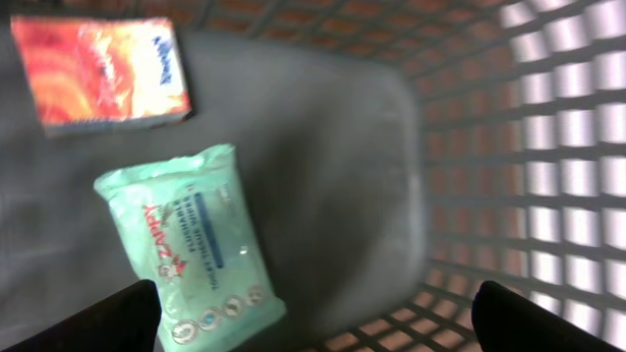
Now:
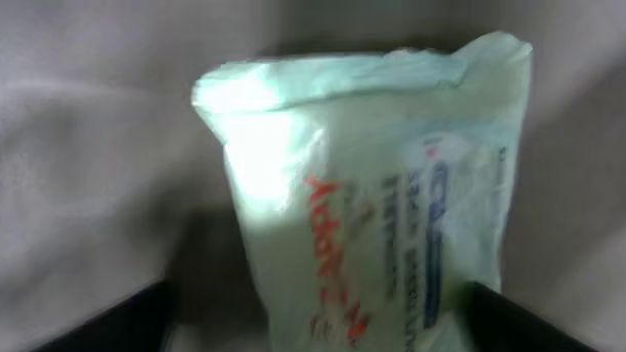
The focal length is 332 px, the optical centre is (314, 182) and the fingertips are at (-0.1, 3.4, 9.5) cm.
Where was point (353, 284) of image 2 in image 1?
[172, 247]
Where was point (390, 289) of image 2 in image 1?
[190, 247]
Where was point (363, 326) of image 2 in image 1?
[183, 266]
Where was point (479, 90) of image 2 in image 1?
[211, 165]
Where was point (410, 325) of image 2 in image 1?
[208, 265]
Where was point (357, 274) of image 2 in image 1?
[173, 242]
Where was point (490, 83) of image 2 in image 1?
[215, 162]
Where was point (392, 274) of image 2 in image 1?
[189, 240]
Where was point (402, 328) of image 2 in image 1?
[203, 266]
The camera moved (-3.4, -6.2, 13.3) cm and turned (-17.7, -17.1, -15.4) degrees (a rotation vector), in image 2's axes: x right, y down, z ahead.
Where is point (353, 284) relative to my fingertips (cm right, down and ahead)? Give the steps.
Same point in image 1: (172, 247)
Lens distortion: small
With the camera's turn undone = (172, 247) rotated by (17.7, 17.1, 15.4) degrees = (280, 119)
Parallax in y = 119 - 284 = -165 px
Pixels from centre = 119 - 182 = -63 px
Depth = (focal length · move down - pixels from centre · move ahead) / parallax = (332 · (-6.2) - (-63) · 13.3) / (-165) = (-2058.4 - (-837.9)) / (-165) = -1220.5 / (-165) = 7.4 cm
Right of the camera = (x - centre x) · depth / focal length = (353 - 314) · 7.4 / 332 = 0.9 cm
Down from the camera = (y - centre y) · depth / focal length = (284 - 182) · 7.4 / 332 = 2.3 cm
From the fingertips = (right, down, depth) - fingertips = (0.9, 2.3, 7.4) - (-0.1, 3.4, 9.5) = (1.0, -1.1, -2.1) cm
Between the fingers? no
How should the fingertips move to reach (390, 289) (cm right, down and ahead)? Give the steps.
Same point in image 1: (190, 247)
Lens distortion: small
With the camera's turn undone = (190, 247) rotated by (17.7, 17.1, 15.4) degrees = (296, 123)
Parallax in y = 123 - 289 = -166 px
Pixels from centre = 123 - 182 = -59 px
Depth = (focal length · move down - pixels from centre · move ahead) / parallax = (332 · (-6.2) - (-59) · 13.3) / (-166) = (-2058.4 - (-784.7)) / (-166) = -1273.7 / (-166) = 7.7 cm
Right of the camera = (x - centre x) · depth / focal length = (390 - 314) · 7.7 / 332 = 1.8 cm
Down from the camera = (y - centre y) · depth / focal length = (289 - 182) · 7.7 / 332 = 2.5 cm
From the fingertips = (right, down, depth) - fingertips = (1.8, 2.5, 7.7) - (-0.1, 3.4, 9.5) = (1.9, -0.9, -1.8) cm
Between the fingers? maybe
